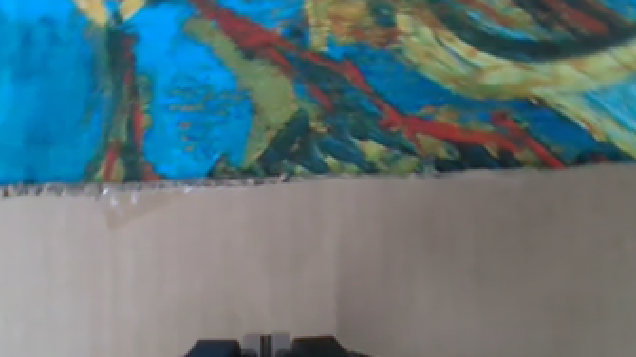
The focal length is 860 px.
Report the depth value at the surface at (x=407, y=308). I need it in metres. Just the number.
0.303
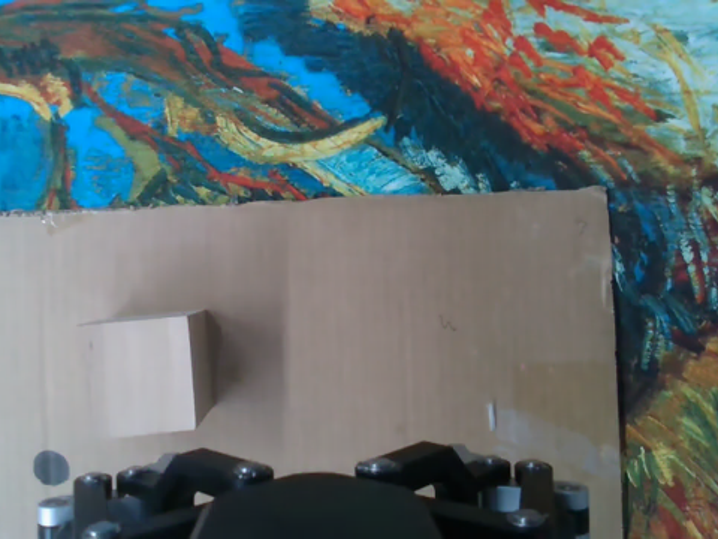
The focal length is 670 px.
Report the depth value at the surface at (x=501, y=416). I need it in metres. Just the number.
0.420
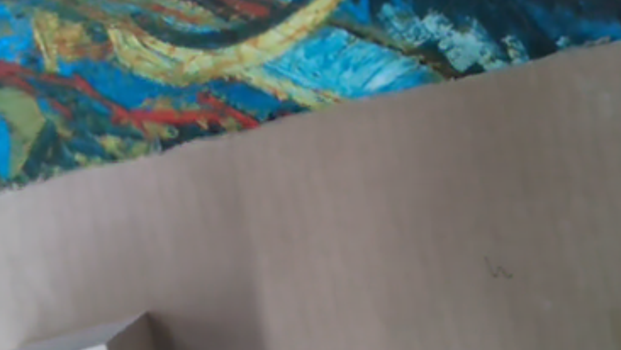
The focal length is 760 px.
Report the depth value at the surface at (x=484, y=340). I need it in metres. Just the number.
0.324
